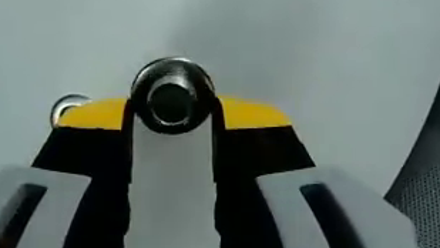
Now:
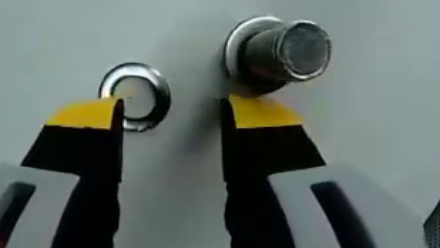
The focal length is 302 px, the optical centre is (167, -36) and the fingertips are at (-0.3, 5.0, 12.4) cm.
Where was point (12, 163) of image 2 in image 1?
[21, 164]
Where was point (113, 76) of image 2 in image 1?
[60, 105]
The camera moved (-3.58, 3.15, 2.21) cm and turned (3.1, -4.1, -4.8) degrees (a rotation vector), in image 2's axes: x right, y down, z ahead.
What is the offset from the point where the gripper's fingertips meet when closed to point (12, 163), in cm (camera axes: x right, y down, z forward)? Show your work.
Match in image 1: (21, 164)
Lens distortion: too large to triangulate
Depth: about 13.0 cm
Right of the camera: about -9.1 cm
Down from the camera: about 11.6 cm
Offset = (right, down, depth) - fingertips = (-9.1, 11.6, 13.0) - (-0.3, 5.0, 12.4) = (-8.8, 6.6, 0.6) cm
Would closing now pinch that exact spot? no
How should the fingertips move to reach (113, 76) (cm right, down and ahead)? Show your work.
Match in image 1: (60, 105)
Lens distortion: too large to triangulate
Depth: about 14.5 cm
Right of the camera: about -2.7 cm
Down from the camera: about 5.7 cm
Offset = (right, down, depth) - fingertips = (-2.7, 5.7, 14.5) - (-0.3, 5.0, 12.4) = (-2.4, 0.7, 2.1) cm
Would closing now pinch that exact spot? no
